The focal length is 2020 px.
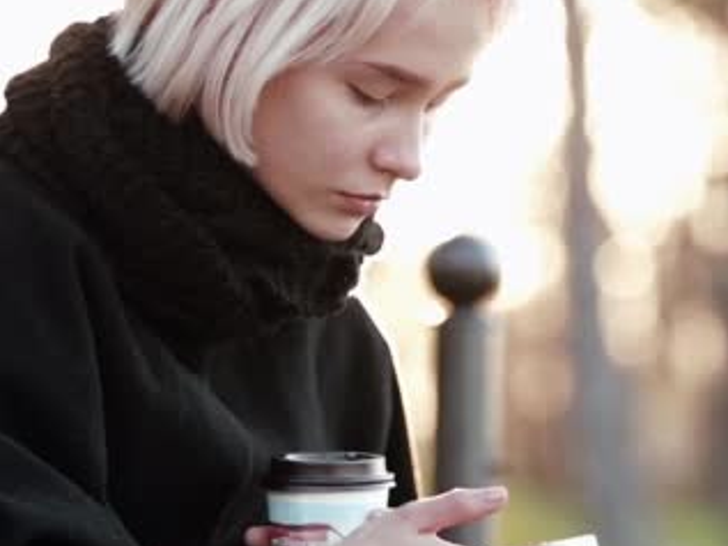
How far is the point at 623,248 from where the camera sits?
3055 centimetres

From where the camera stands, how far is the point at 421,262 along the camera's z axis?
3843 millimetres

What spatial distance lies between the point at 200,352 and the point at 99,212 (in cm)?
24

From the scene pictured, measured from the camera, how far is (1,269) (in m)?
2.17

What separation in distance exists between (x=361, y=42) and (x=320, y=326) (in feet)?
1.99

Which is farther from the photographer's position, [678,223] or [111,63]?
[678,223]

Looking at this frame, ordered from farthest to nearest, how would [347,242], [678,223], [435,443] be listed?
[678,223] > [435,443] > [347,242]

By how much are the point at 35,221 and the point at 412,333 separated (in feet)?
77.9

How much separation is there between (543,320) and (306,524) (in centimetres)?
3969

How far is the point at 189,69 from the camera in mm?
2270

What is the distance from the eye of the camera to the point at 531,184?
30.1 m

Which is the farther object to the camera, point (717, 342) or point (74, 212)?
point (717, 342)

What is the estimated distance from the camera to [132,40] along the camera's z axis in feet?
7.76

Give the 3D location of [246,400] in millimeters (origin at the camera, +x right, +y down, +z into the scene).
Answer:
(-147, 160, 2540)

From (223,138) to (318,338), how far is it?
21.0 inches

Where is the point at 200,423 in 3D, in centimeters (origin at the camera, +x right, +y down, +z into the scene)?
(-19, 17, 233)

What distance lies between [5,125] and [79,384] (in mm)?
342

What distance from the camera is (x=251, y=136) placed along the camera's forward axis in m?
2.30

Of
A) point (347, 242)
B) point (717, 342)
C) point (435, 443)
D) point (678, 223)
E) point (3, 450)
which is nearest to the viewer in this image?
point (3, 450)

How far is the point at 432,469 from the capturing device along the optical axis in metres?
3.87

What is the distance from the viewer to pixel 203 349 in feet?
7.92

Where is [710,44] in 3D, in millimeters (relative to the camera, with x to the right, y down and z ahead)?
(3420, -2254, 19741)

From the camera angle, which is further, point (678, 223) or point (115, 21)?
point (678, 223)
